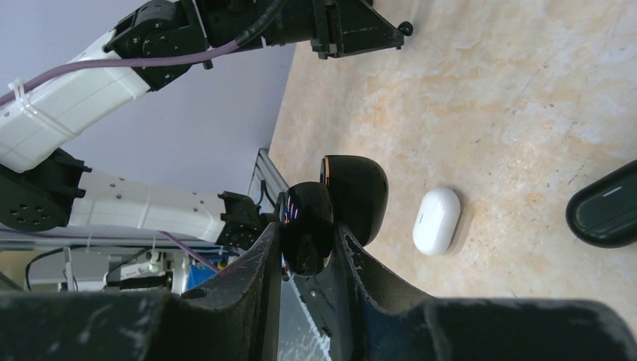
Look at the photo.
What's the depth to the spot at pixel (222, 119)?
0.767m
How far into the scene is the spot at pixel (123, 229), counting from the camera?
0.790m
What's the 3D distance the spot at pixel (123, 229) to the spot at pixel (436, 68)?
0.785m
How far apart are the spot at pixel (511, 107) and the spot at pixel (276, 130) in real space, point to point?
0.553m
Could you check which is nearer to the camera, the spot at pixel (240, 28) or the spot at pixel (276, 130)?
the spot at pixel (240, 28)
